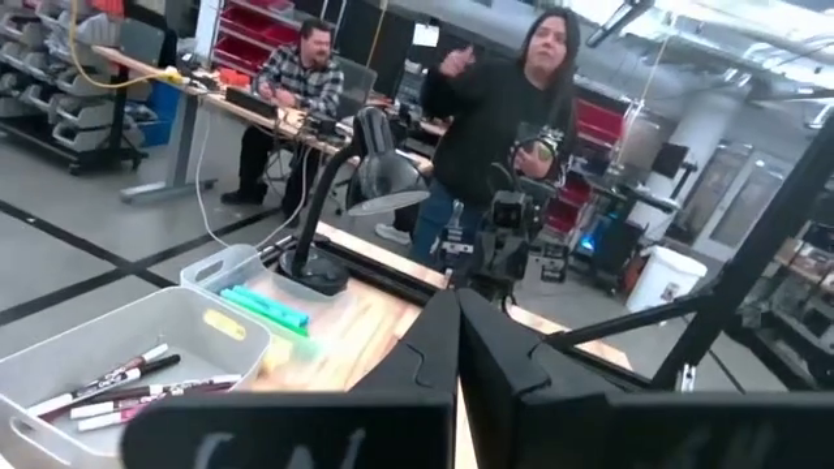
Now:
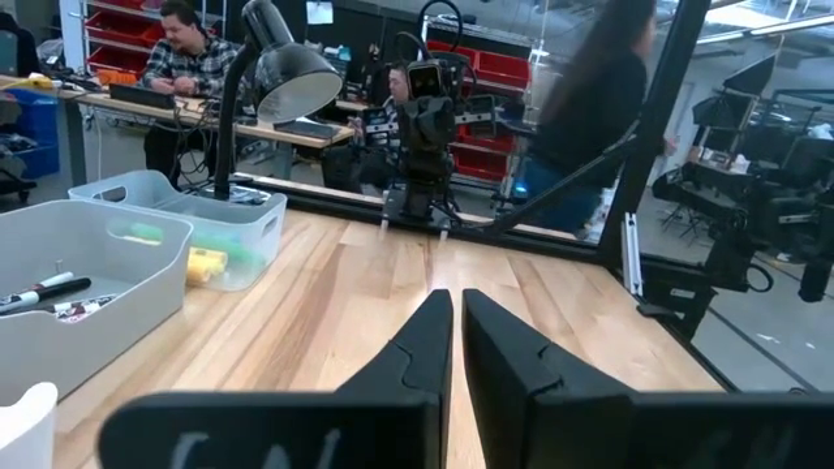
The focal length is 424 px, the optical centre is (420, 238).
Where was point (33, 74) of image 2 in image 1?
[169, 68]
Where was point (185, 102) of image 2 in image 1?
[286, 111]
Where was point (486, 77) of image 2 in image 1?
[578, 128]
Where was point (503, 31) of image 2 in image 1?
[603, 84]
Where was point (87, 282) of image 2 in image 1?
[178, 358]
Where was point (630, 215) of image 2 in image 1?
[689, 367]
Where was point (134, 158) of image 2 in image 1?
[232, 144]
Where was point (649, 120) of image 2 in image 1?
[730, 281]
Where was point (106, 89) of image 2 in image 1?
[223, 89]
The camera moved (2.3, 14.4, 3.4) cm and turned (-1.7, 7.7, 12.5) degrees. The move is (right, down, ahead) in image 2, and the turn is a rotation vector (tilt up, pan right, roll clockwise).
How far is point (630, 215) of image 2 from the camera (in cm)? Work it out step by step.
Same point in image 1: (689, 367)
Lens distortion: small
Corrected for the turn = (689, 367) rotated by (1.7, -7.7, -12.5) degrees = (632, 294)
Parallax in y = 294 - 215 = 79 px
Pixels from centre = 294 - 238 = 56 px
Depth = (focal length * move down - pixels from centre * move ahead) / parallax = (424 * 14.4 - 56 * 3.4) / 79 = (6105.6 - 190.4) / 79 = 5915.2 / 79 = 74.9 cm
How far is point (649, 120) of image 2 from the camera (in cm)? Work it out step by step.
Same point in image 1: (730, 281)
Lens distortion: small
Corrected for the turn = (730, 281) rotated by (1.7, -7.7, -12.5) degrees = (651, 209)
Parallax in y = 209 - 120 = 89 px
Pixels from centre = 209 - 238 = -29 px
Depth = (focal length * move down - pixels from centre * move ahead) / parallax = (424 * 14.4 - (-29) * 3.4) / 89 = (6105.6 - (-98.6)) / 89 = 6204.2 / 89 = 69.7 cm
